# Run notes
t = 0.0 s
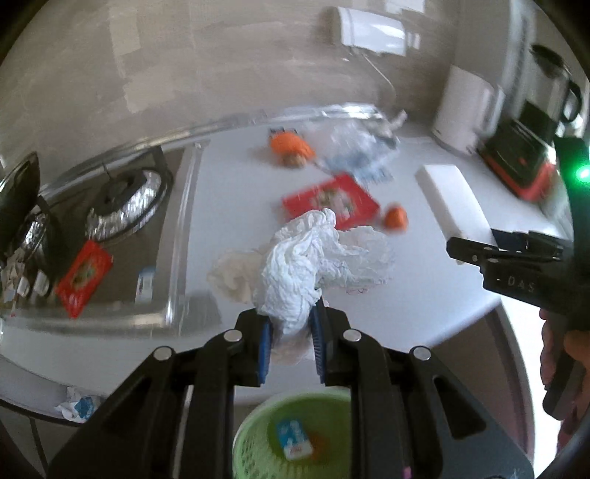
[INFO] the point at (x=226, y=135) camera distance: 0.50 meters
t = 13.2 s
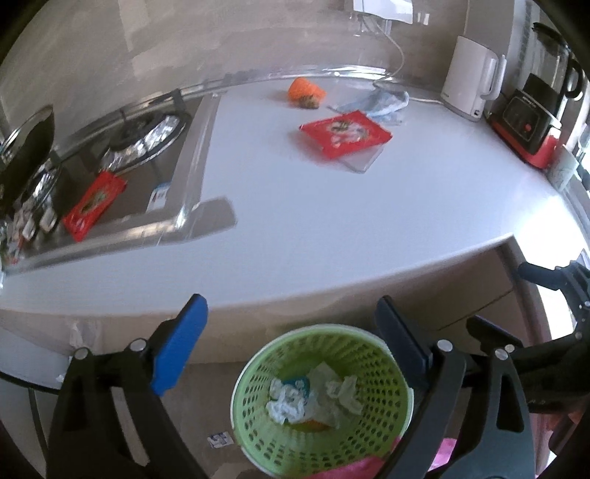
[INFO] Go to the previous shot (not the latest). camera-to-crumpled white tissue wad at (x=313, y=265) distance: 0.11 meters
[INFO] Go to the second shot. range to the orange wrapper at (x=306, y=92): 0.36 meters
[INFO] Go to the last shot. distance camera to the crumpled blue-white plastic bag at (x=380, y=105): 0.37 meters
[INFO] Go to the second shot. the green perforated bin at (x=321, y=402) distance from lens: 0.40 meters
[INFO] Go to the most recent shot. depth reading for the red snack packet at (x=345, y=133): 0.29 meters
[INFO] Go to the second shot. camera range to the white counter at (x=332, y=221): 0.23 meters
